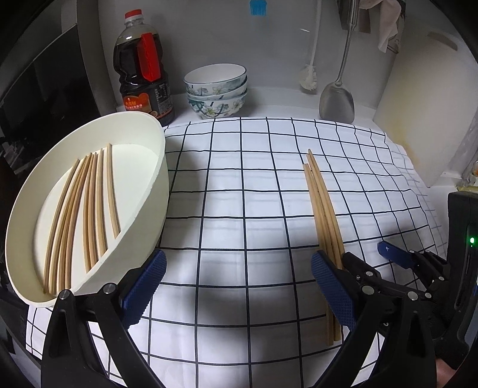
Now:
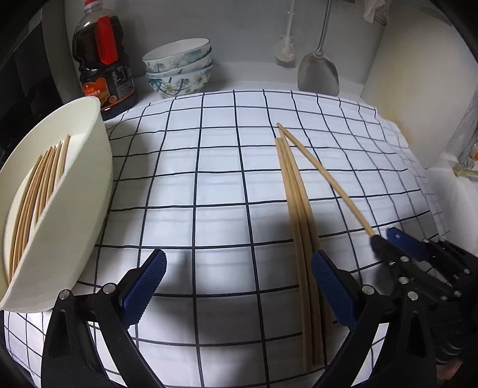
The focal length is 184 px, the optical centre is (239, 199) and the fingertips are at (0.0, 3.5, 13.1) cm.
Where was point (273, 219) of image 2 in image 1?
[304, 229]
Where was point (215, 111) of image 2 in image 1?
[252, 136]
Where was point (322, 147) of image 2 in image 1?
[340, 172]
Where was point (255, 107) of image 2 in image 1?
[286, 134]
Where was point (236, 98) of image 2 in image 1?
[269, 125]
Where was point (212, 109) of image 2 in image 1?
[249, 134]
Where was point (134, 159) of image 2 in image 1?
[184, 174]
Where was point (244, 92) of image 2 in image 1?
[275, 120]
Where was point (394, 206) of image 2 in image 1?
[396, 221]
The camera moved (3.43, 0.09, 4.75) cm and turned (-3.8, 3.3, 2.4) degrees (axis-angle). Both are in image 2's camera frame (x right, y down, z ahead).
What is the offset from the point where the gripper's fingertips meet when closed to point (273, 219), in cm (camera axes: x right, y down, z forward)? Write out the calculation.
Match in image 1: (304, 229)
Lens distortion: too large to triangulate
Depth by eye ≈ 16.0 cm
Right of the camera = (x - centre x) * depth / focal length = (273 - 239) * 16.0 / 184 = 3.0 cm
Down from the camera = (y - centre y) * depth / focal length = (219 - 199) * 16.0 / 184 = 1.7 cm
Offset = (right, down, depth) - fingertips = (3.0, 1.7, 16.0) - (0.0, 3.5, 13.1) = (3.0, -1.8, 2.9) cm
Between the fingers? no
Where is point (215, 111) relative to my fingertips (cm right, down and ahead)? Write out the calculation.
Match in image 1: (252, 136)
Lens distortion: too large to triangulate
Depth by eye ≈ 23.6 cm
Right of the camera ≈ -3.4 cm
Down from the camera ≈ -12.5 cm
Offset = (right, down, depth) - fingertips = (-3.4, -12.5, 23.6) - (0.0, 3.5, 13.1) = (-3.4, -16.0, 10.5) cm
Between the fingers? no
